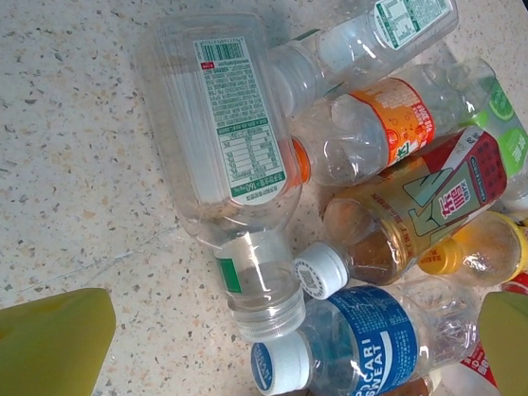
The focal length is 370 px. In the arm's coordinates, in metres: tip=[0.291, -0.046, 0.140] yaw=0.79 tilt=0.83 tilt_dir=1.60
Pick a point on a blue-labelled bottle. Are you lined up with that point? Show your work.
Blue-labelled bottle: at (367, 345)
Spot straight below the gripper: (153, 255)
Error right in the image ≈ 0.096 m
Error up in the image ≈ -0.049 m
Image right, in the arm's axes = (cos(yaw), sin(yaw)) = (cos(0.79), sin(0.79)) = (0.704, 0.710)
Image up, in the arm's axes = (-sin(yaw), cos(yaw)) = (-0.710, 0.704)
Move = error right × image right + error up × image up = 0.096 × (0.704, 0.710) + (-0.049) × (-0.710, 0.704) = (0.102, 0.034) m
Target = tip + move = (0.291, -0.046) + (0.102, 0.034) = (0.393, -0.012) m
Distance to move = √(0.102² + 0.034²) = 0.108 m
Lined up (within 0.02 m)? 0.108 ≥ 0.02, so no
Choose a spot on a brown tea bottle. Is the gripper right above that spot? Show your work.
Brown tea bottle: at (412, 211)
Spot straight below the gripper: (153, 255)
Error right in the image ≈ 0.134 m
Error up in the image ≈ 0.023 m
Image right, in the arm's axes = (cos(yaw), sin(yaw)) = (cos(0.79), sin(0.79)) = (0.704, 0.710)
Image up, in the arm's axes = (-sin(yaw), cos(yaw)) = (-0.710, 0.704)
Move = error right × image right + error up × image up = 0.134 × (0.704, 0.710) + 0.023 × (-0.710, 0.704) = (0.078, 0.111) m
Target = tip + move = (0.291, -0.046) + (0.078, 0.111) = (0.369, 0.065) m
Distance to move = √(0.078² + 0.111²) = 0.136 m
Lined up (within 0.02 m)? 0.136 ≥ 0.02, so no
